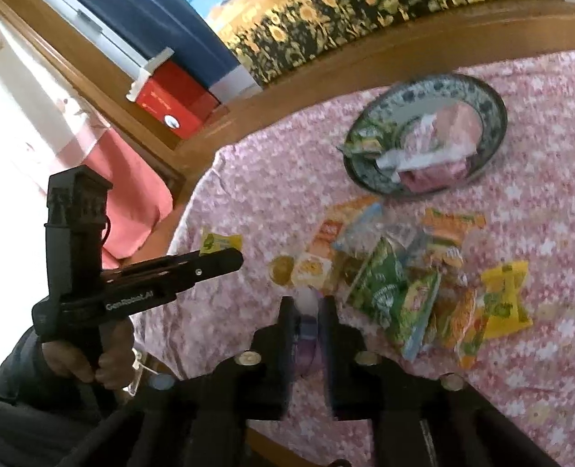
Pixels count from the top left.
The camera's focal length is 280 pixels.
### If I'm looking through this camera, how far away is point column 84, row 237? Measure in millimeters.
Estimated at 163 mm.

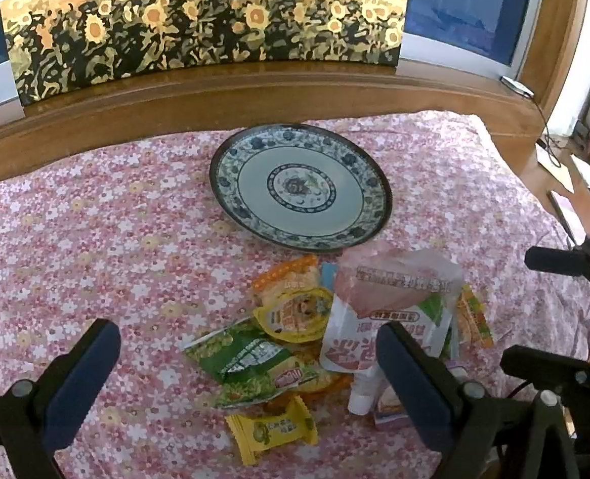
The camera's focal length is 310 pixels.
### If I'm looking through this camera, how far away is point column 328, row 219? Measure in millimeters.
Estimated at 279 mm.

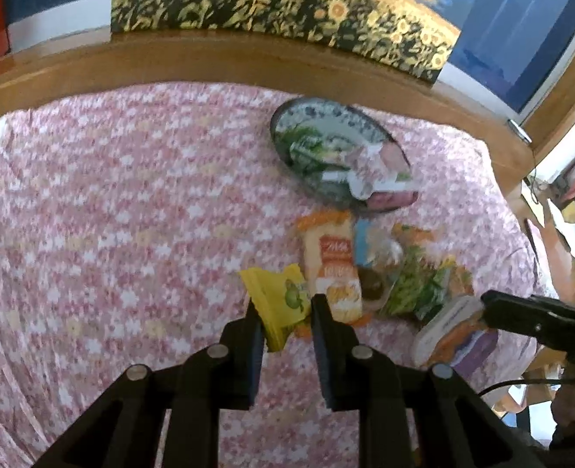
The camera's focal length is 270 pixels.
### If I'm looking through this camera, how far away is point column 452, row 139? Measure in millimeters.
Estimated at 388 mm.

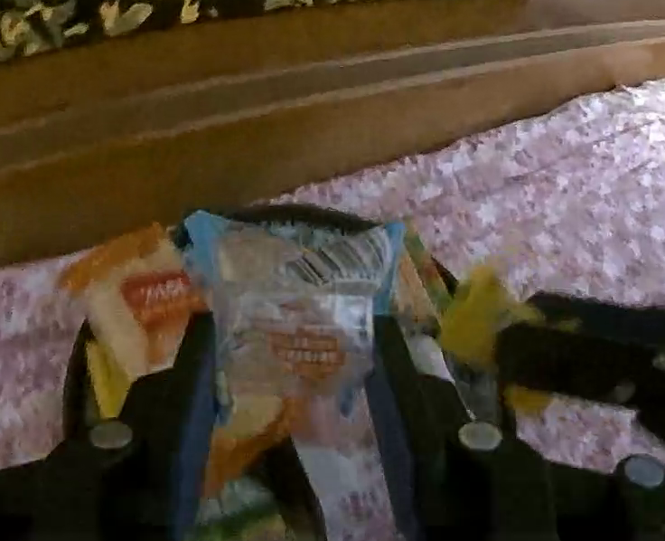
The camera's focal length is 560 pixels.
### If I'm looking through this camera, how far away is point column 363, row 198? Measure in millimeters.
Estimated at 254 mm.

